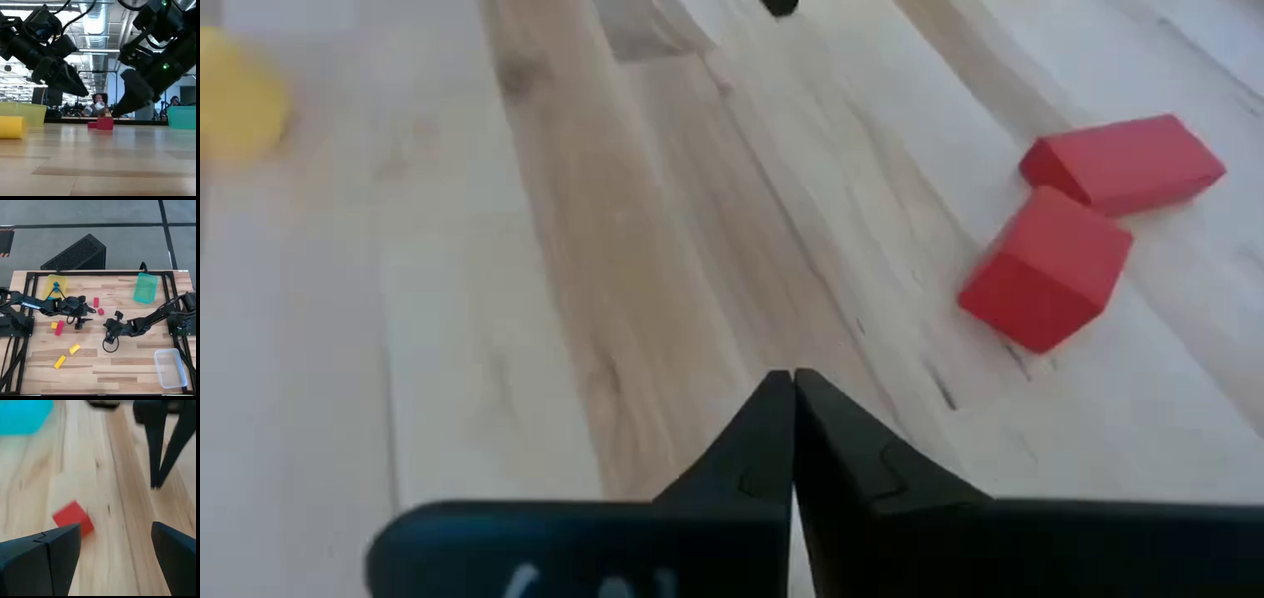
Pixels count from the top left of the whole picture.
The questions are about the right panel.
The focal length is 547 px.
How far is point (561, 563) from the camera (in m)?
0.037
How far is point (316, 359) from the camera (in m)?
0.141
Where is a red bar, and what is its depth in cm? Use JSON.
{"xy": [1122, 163], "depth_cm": 18.0}
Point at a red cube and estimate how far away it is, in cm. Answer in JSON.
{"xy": [1049, 265], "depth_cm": 13.9}
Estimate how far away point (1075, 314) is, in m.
0.139
